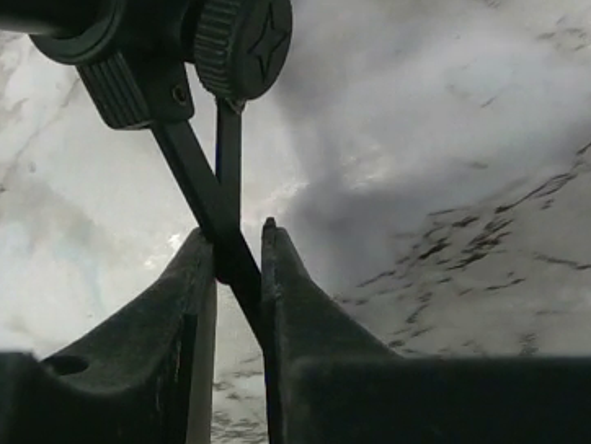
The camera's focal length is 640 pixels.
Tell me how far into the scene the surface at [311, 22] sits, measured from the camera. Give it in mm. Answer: 161 mm
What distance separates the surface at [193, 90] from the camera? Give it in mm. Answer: 176 mm
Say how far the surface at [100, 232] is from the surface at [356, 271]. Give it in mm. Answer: 81 mm
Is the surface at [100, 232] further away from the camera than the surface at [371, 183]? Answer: yes
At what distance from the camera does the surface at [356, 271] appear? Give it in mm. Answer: 168 mm
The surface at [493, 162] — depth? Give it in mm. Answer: 151 mm
